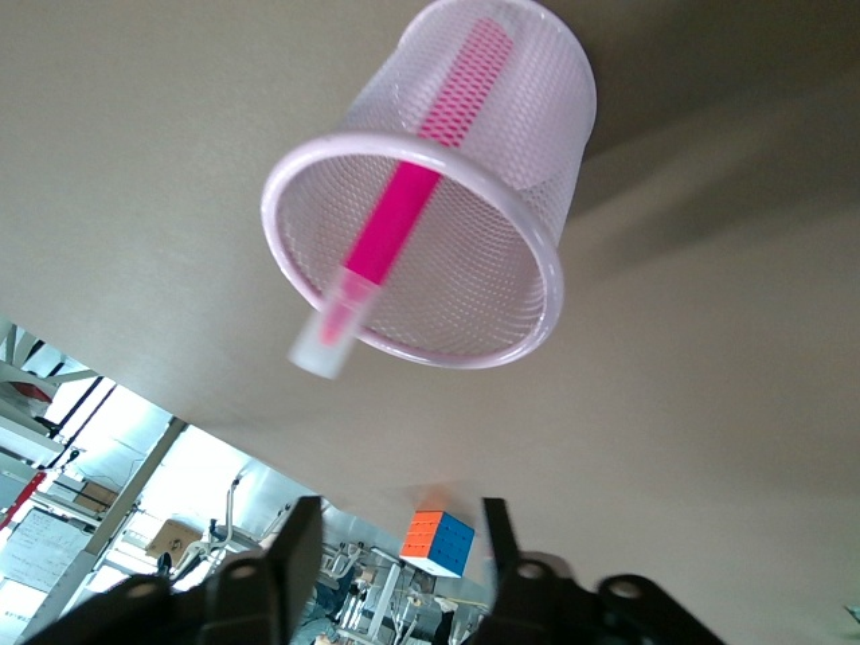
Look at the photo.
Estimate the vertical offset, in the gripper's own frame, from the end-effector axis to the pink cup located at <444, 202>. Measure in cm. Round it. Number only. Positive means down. -11
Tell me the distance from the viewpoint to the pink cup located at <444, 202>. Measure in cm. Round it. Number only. 22
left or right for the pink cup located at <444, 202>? right
